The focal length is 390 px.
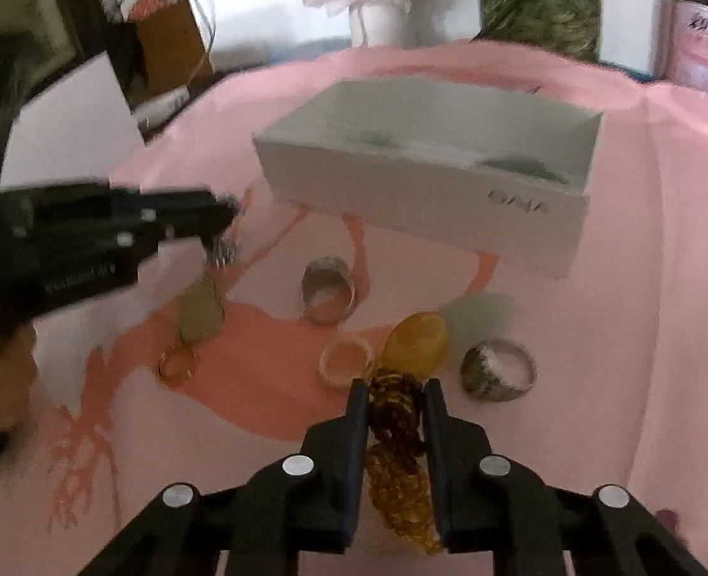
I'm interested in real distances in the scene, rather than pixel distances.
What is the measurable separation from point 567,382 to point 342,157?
144 mm

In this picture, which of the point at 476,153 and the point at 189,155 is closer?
the point at 476,153

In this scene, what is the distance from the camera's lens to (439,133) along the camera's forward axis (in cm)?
24.5

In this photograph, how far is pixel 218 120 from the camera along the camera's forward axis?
375 mm

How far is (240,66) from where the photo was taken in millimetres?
603

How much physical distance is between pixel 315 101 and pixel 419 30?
0.23m

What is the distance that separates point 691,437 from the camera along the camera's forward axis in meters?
0.09

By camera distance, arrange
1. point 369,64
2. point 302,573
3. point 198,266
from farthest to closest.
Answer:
point 369,64, point 198,266, point 302,573

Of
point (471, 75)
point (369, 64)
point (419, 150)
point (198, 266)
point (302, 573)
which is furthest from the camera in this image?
point (369, 64)

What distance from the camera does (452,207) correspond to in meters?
0.17

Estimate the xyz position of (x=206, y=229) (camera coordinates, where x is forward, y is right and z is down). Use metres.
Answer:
(0.187, -0.076, -0.030)

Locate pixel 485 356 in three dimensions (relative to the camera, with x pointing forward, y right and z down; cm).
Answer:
(12.4, 4.4, 2.3)

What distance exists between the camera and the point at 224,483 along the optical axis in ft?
0.42

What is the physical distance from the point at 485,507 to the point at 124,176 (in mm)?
418

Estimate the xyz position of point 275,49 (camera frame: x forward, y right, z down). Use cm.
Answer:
(53.8, -13.7, -38.4)

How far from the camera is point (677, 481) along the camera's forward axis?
0.09 meters

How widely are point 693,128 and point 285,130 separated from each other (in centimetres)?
33.0

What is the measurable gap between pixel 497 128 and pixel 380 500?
0.21m

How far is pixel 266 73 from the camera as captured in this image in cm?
38.9

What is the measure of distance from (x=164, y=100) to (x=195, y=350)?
52.4cm

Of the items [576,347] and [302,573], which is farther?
[576,347]

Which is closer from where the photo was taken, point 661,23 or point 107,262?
point 107,262

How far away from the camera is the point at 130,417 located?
0.511 feet
